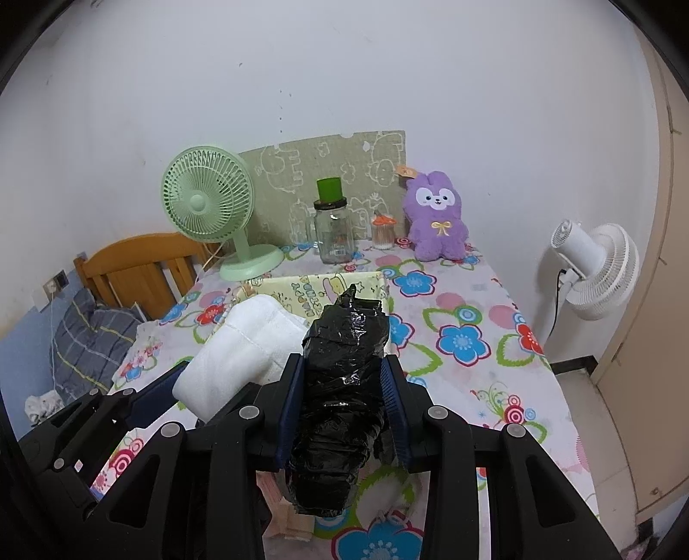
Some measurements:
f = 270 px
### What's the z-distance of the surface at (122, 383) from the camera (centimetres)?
Roughly 33.5 centimetres

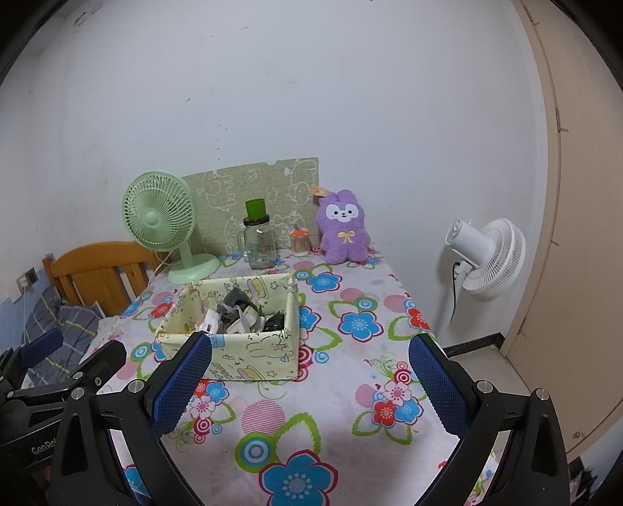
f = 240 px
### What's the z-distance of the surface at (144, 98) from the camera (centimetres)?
Roughly 51.3 centimetres

